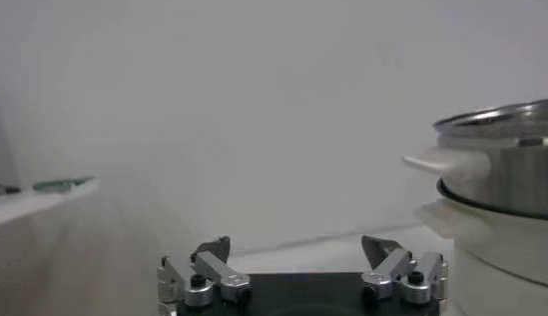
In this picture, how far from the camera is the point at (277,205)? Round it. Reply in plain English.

It's roughly 26 in from the lens.

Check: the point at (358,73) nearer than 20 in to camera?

No.

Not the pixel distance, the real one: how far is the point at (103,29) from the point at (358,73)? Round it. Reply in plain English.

19 in or so.

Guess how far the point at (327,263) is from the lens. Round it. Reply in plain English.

I'd estimate 22 in.

